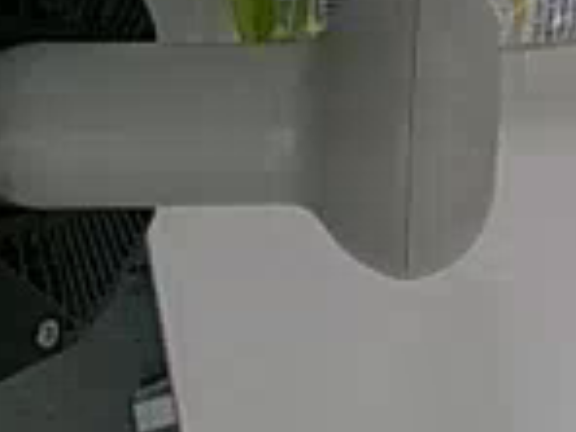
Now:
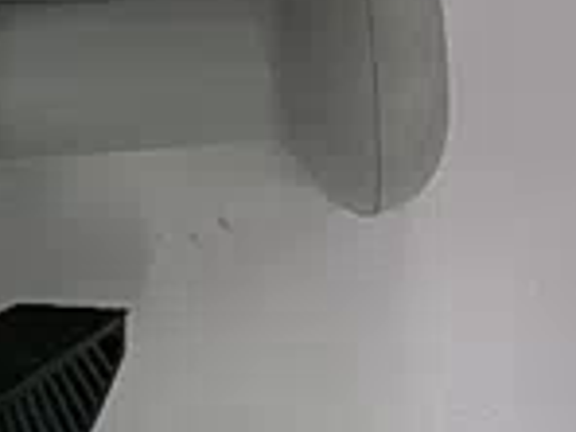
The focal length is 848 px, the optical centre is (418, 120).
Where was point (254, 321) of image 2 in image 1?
out of view
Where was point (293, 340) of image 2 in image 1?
out of view
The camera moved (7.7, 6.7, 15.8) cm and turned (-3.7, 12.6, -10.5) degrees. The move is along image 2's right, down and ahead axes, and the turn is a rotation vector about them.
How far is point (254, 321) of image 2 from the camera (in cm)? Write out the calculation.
In image 1: out of view, so can't triangulate
Depth by eye ~ 22.6 cm
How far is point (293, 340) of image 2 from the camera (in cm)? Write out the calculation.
In image 1: out of view, so can't triangulate
Depth by eye ~ 23.3 cm
